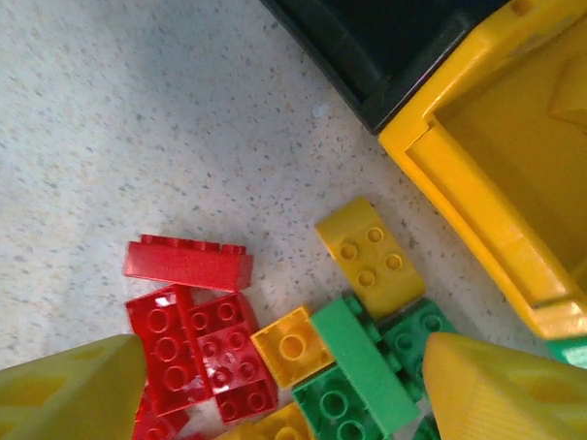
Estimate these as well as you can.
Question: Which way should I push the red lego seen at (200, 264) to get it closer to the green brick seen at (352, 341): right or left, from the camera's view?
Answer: right

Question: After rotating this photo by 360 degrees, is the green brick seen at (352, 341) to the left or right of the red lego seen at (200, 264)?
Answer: right

